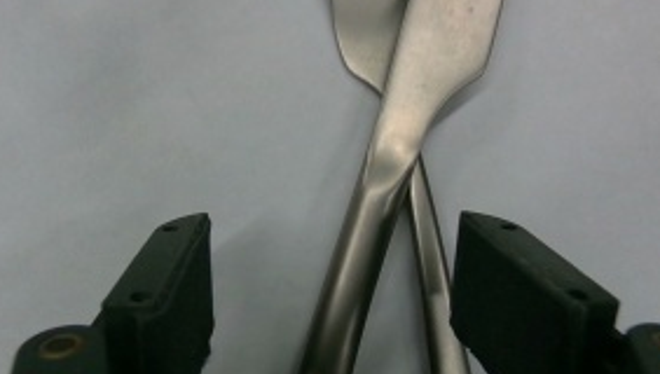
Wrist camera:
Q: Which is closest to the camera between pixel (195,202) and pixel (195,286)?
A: pixel (195,286)
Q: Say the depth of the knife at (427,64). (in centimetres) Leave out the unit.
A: 12.2
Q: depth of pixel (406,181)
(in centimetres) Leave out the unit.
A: 12.1
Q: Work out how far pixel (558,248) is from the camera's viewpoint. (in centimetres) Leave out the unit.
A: 12.7
